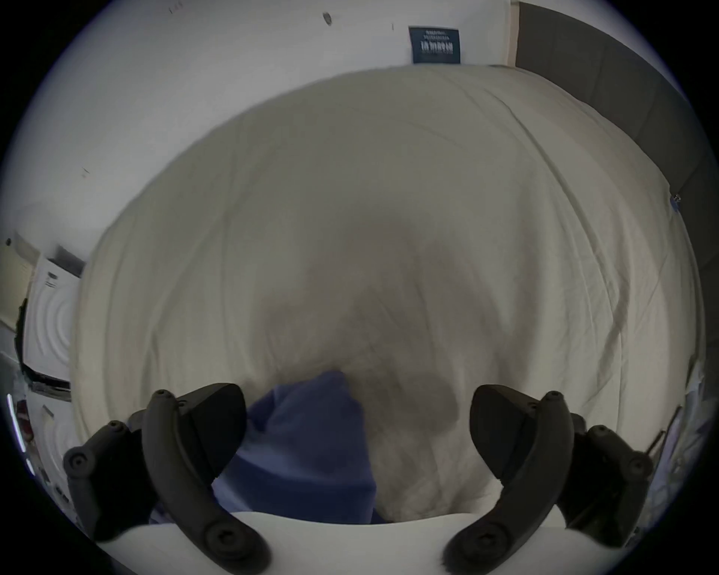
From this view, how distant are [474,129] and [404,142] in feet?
0.282

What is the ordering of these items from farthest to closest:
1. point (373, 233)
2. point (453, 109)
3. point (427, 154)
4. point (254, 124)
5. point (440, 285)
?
point (254, 124) → point (453, 109) → point (427, 154) → point (373, 233) → point (440, 285)

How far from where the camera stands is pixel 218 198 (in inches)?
7.80

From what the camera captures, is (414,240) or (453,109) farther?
(453,109)

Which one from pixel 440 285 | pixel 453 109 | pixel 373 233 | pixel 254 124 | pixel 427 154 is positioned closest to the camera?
pixel 440 285

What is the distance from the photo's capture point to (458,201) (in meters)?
0.135

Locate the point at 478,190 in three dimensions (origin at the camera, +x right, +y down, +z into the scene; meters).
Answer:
(0.090, -0.074, 0.135)

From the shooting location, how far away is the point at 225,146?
0.274 m

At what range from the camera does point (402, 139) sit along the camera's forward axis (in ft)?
0.569

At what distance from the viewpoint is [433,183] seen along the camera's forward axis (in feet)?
0.474

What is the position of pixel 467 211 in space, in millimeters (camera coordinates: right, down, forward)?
(75, -53, 131)

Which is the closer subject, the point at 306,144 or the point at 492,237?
the point at 492,237

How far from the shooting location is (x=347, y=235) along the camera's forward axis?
0.141 meters

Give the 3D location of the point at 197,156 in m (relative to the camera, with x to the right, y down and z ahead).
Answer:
(-0.342, -0.277, 0.304)

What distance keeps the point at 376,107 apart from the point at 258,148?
0.168 meters

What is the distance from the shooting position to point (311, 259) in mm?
139

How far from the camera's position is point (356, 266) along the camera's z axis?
13.1cm

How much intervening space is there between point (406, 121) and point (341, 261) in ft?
0.621

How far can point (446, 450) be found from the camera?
0.095m

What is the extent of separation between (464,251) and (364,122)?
0.198m

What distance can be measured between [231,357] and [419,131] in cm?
26.4

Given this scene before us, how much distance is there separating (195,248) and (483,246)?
253 mm

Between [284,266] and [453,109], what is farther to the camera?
[453,109]
